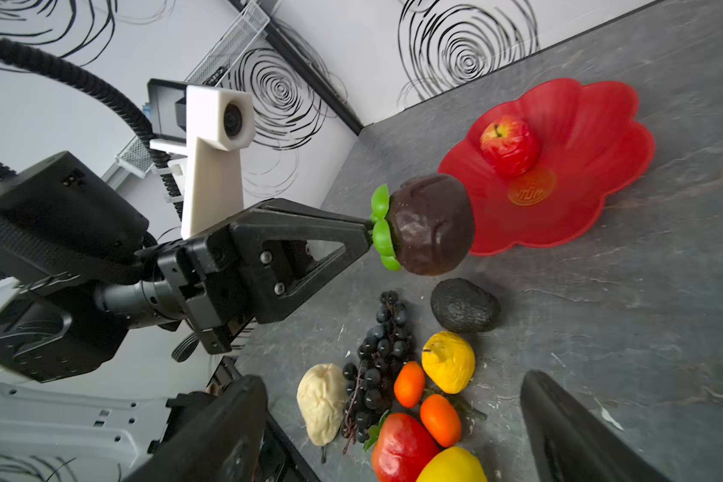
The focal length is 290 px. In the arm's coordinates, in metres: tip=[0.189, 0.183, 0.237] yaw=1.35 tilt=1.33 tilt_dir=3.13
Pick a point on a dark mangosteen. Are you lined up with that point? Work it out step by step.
Dark mangosteen: pixel (431, 225)
Going straight down, the gripper lands at: (581, 468)
Offset right in the image ≈ 0.012 m, ignoring height (the point only appears left of the landing spot because of the viewpoint)
Offset up in the image ≈ 0.078 m
Image right, in the arm's axes = (cos(yaw), sin(yaw)) = (cos(1.35), sin(1.35)) = (0.219, 0.976)
Image up, in the arm's axes = (-sin(yaw), cos(yaw)) = (-0.976, 0.219)
Move = offset right * image right + offset up * image up = 0.012 * (0.219, 0.976) + 0.078 * (-0.976, 0.219) = (-0.073, 0.029) m
Target = tip + move = (0.189, 0.183) + (-0.073, 0.029) = (0.116, 0.212) m
Distance to move = sqrt((-0.073)^2 + 0.029^2) = 0.079 m
Lined up (within 0.02 m)? 0.079 >= 0.02, so no
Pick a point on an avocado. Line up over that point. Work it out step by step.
Avocado: pixel (464, 306)
Going straight down, the gripper lands at: (581, 468)
Offset right in the image ≈ -0.046 m
Offset up in the image ≈ 0.124 m
Image right, in the arm's axes = (cos(yaw), sin(yaw)) = (cos(1.35), sin(1.35)) = (0.219, 0.976)
Image up, in the arm's axes = (-sin(yaw), cos(yaw)) = (-0.976, 0.219)
Move = offset right * image right + offset up * image up = -0.046 * (0.219, 0.976) + 0.124 * (-0.976, 0.219) = (-0.131, -0.018) m
Target = tip + move = (0.189, 0.183) + (-0.131, -0.018) = (0.058, 0.165) m
Distance to move = sqrt((-0.131)^2 + (-0.018)^2) = 0.132 m
Lined up before moving (within 0.02 m)? 0.132 >= 0.02, so no
